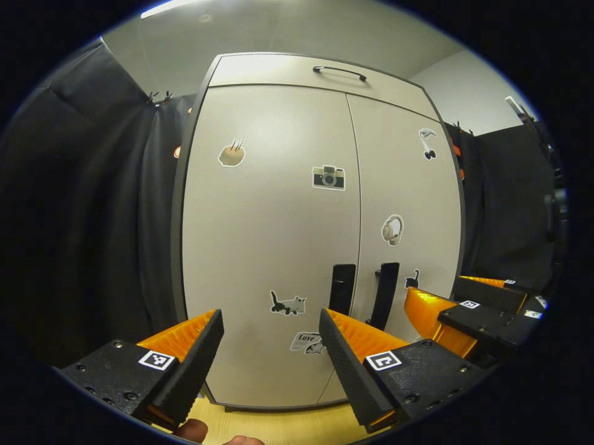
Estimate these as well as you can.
Estimate how far from the lens the spot at column 292, row 309 is. -> 25.5 cm.
Not the pixel distance, the real one: how far is the spot at column 308, row 331 from the spot at column 382, row 309? -> 11.5 cm.
I want to know how far the spot at column 342, row 119 is from the camera. -> 27.2 cm.
Can you tell how far the spot at column 417, row 151 is from the camera? -> 28.6 cm.
How far into the scene is the spot at column 308, row 331, counting from the camera? -> 25.7 cm.
need distance the spot at column 342, row 119 to the spot at column 417, row 151 -> 14.9 cm.
Range to the spot at column 382, row 309? -> 23.0 cm.
Depth-wise, the spot at column 228, row 162 or the spot at column 133, row 280: which comes first? -> The spot at column 228, row 162.
